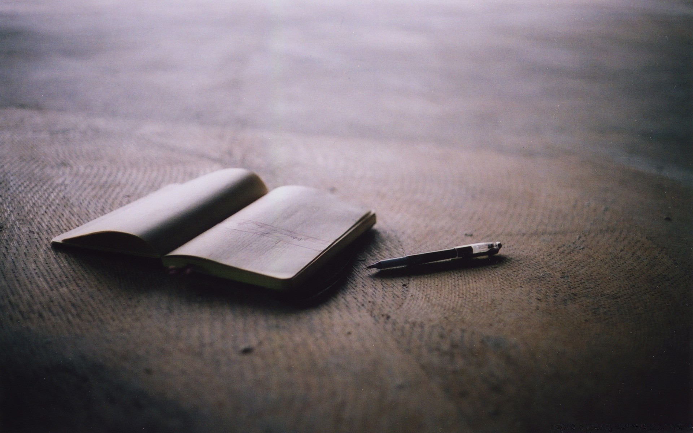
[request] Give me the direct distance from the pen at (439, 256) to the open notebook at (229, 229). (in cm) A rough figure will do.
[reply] 20 cm
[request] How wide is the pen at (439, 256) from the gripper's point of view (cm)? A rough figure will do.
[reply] 1 cm
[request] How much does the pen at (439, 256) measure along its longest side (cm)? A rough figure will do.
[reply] 13 cm
